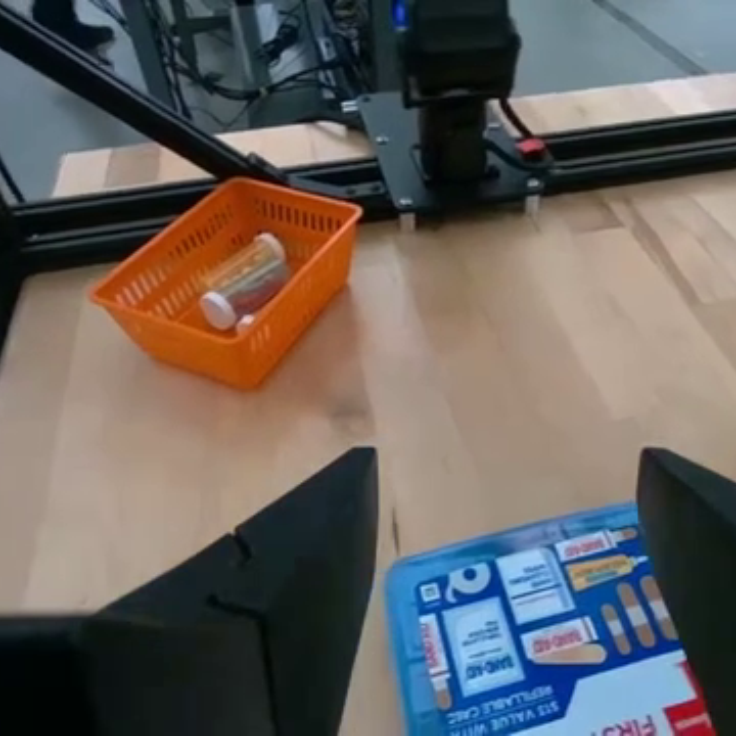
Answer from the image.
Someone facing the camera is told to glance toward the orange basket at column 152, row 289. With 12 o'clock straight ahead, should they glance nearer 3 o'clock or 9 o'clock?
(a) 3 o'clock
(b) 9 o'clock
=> (a) 3 o'clock
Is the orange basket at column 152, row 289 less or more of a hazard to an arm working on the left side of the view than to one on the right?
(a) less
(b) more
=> (b) more
